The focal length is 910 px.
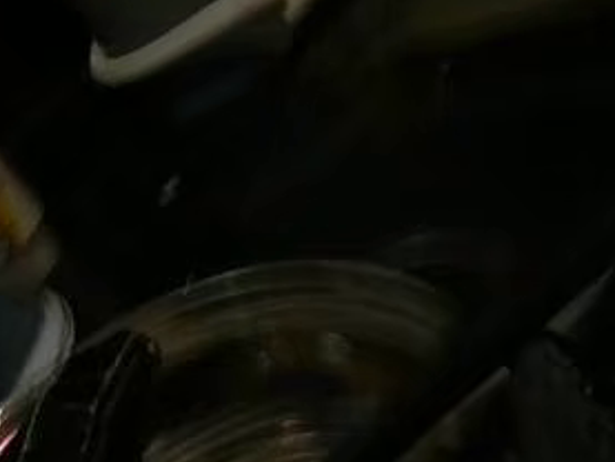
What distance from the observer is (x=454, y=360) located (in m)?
0.121

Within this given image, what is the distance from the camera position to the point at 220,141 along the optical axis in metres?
0.534

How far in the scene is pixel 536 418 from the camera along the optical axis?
10.2cm

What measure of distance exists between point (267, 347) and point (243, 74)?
1.168 feet

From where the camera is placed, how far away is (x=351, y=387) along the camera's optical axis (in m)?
0.205

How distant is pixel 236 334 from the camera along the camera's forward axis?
212 millimetres

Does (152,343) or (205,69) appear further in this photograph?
(205,69)

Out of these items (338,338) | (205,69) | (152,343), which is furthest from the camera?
(205,69)

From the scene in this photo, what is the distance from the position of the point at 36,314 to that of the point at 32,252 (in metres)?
0.086

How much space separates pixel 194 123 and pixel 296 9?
9.6 cm

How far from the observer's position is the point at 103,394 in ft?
0.309

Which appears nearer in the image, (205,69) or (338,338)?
(338,338)

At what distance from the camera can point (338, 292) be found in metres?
0.199

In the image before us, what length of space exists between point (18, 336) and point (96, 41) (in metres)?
0.218

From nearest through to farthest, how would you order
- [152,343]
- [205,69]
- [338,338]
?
[152,343] < [338,338] < [205,69]

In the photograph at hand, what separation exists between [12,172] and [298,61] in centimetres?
20.0

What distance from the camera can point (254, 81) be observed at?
552mm

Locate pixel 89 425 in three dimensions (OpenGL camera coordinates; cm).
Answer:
(-2.2, -1.9, -8.8)

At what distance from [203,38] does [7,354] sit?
0.219 m

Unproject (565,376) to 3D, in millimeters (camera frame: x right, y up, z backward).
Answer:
(27, -15, -97)

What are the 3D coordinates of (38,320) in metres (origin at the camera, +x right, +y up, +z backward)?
(-0.120, -0.039, -0.397)

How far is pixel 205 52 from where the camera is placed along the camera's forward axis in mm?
525
